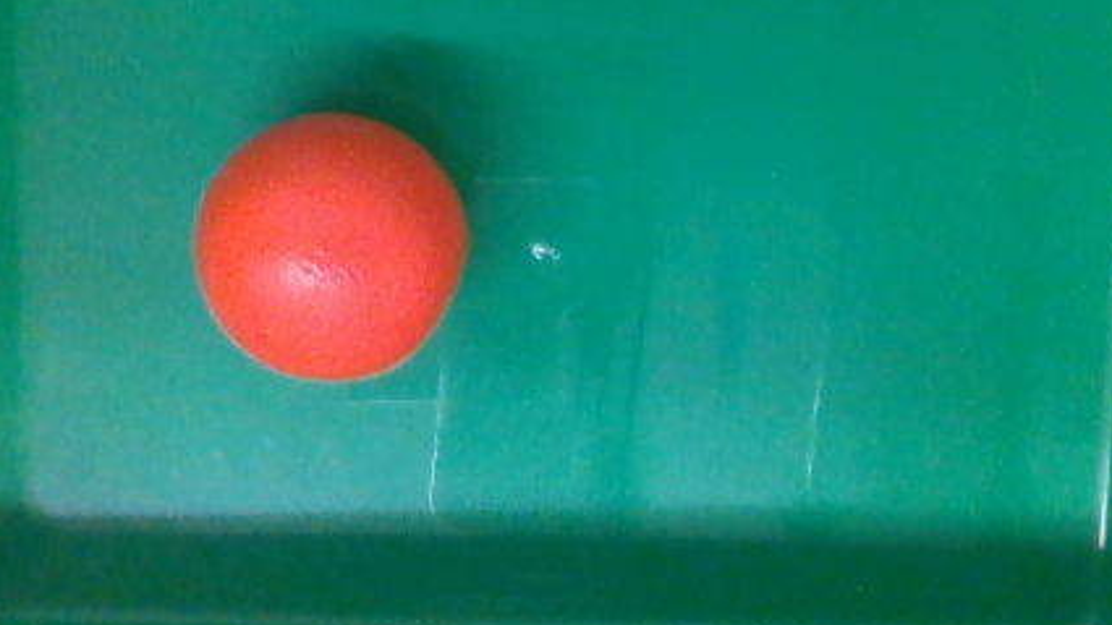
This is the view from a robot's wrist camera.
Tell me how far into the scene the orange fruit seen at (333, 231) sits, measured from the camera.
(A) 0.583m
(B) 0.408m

B

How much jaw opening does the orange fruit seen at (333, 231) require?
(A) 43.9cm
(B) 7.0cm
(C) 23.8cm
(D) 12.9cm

B

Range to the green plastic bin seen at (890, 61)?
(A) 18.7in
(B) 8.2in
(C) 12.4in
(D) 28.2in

A

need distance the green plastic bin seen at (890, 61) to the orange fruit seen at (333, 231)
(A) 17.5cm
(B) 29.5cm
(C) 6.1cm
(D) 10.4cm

A

